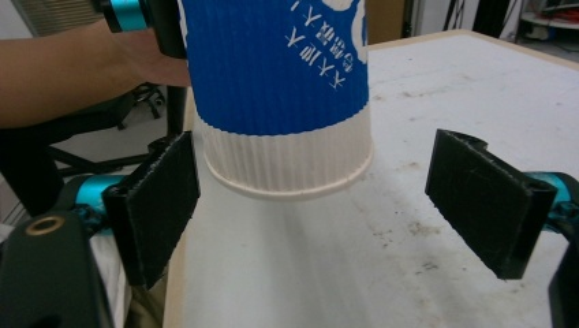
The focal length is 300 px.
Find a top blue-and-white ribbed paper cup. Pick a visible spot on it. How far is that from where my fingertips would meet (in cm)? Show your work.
Where the fingertips would meet: at (312, 186), depth ≈ 11.2 cm
Top blue-and-white ribbed paper cup: at (277, 53), depth ≈ 8.3 cm
Ahead = object depth − fingertip depth = 8.3 − 11.2 = -2.9 cm
Right of the fingertips ≈ -1.2 cm
Down from the fingertips ≈ -3.9 cm
Distance = √(ahead² + right² + down²) = √((-2.9)² + (-1.2)² + (-3.9)²) = 5.0 cm
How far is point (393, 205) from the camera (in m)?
0.239
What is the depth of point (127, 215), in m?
0.067
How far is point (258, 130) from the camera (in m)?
0.093
